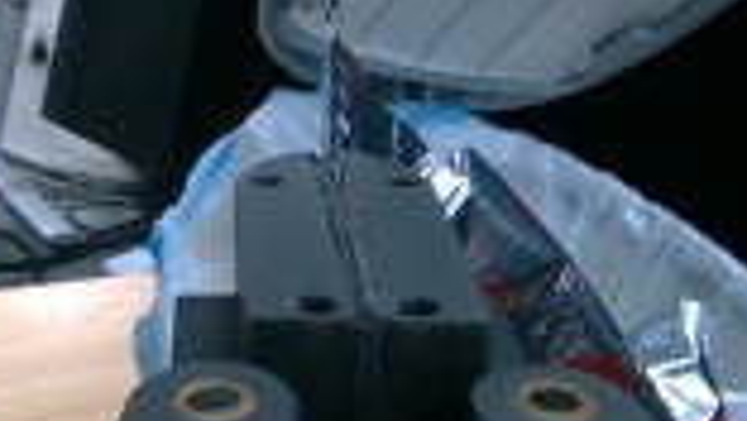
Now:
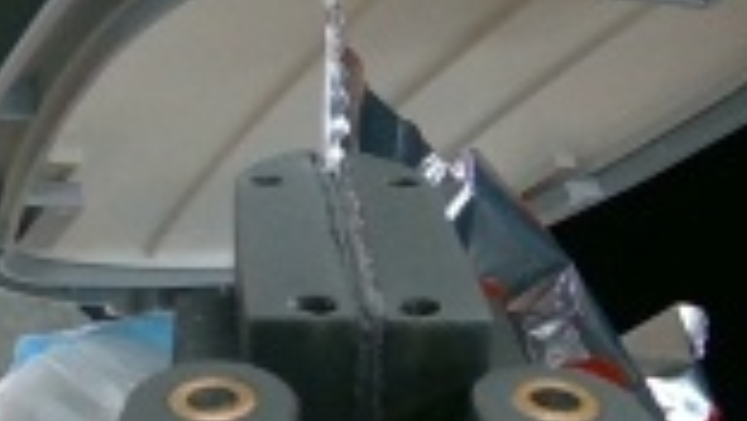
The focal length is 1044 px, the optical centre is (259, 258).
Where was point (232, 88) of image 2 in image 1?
out of view
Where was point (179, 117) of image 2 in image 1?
out of view
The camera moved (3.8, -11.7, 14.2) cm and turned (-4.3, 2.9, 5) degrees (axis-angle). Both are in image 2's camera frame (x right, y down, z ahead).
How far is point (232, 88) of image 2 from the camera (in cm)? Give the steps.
In image 1: out of view, so can't triangulate
Depth ~ 20.5 cm
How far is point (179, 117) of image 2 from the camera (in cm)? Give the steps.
In image 1: out of view, so can't triangulate
Depth ~ 21.0 cm
